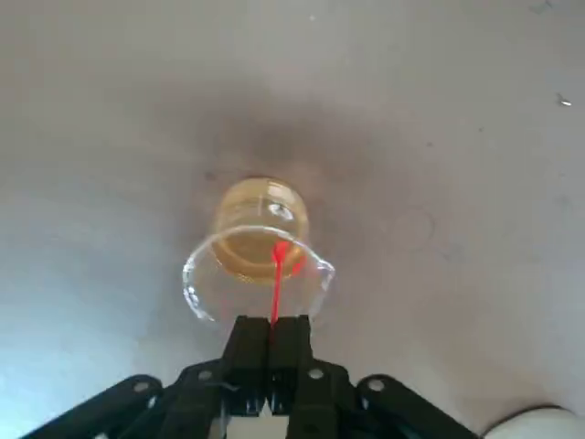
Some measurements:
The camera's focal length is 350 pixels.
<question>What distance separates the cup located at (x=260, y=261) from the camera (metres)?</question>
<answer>0.272 meters</answer>
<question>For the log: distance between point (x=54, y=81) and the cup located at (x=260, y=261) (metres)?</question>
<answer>0.187 meters</answer>
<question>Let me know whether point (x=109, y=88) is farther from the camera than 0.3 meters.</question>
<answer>No</answer>
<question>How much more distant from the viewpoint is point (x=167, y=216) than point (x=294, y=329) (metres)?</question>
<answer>0.153 meters</answer>
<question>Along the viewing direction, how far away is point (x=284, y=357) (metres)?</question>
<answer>0.109 meters</answer>
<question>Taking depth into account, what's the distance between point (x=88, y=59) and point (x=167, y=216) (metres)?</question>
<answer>0.118 meters</answer>
